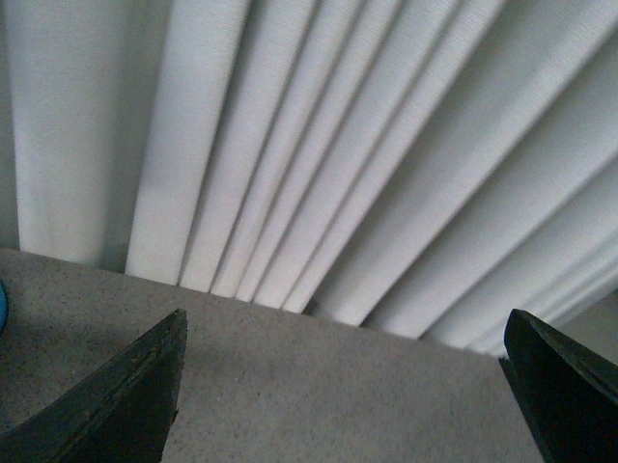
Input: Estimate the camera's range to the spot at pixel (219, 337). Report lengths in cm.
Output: 40.5 cm.
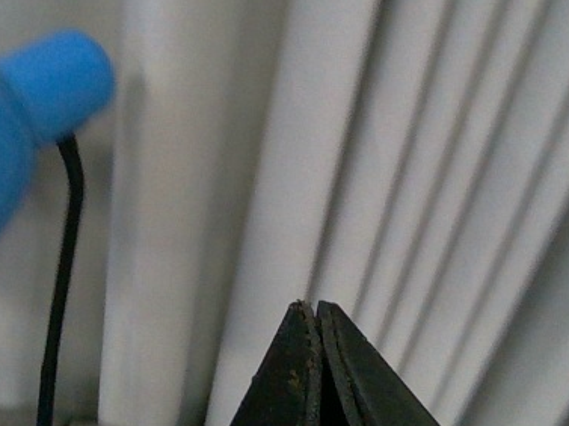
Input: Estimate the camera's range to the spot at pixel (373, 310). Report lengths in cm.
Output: 45.1 cm.
